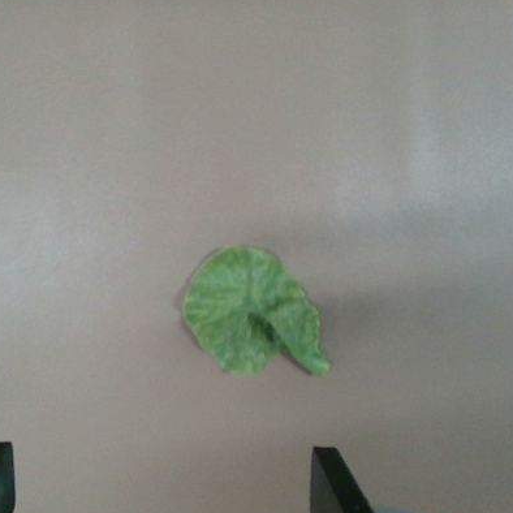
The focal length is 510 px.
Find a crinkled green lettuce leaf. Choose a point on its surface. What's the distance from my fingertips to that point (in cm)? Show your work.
Where the fingertips would meet: at (163, 471), depth ≈ 16.4 cm
Crinkled green lettuce leaf: at (248, 313), depth ≈ 45.5 cm
Ahead = object depth - fingertip depth = 45.5 - 16.4 = 29.1 cm
Right of the fingertips ≈ 5.8 cm
Down from the fingertips ≈ -3.3 cm
Straight-line distance = sqrt(ahead^2 + right^2 + down^2) = sqrt(29.1^2 + 5.8^2 + (-3.3)^2) = 29.9 cm
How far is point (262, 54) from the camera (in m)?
0.451
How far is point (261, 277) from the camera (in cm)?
45.2
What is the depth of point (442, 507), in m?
0.482
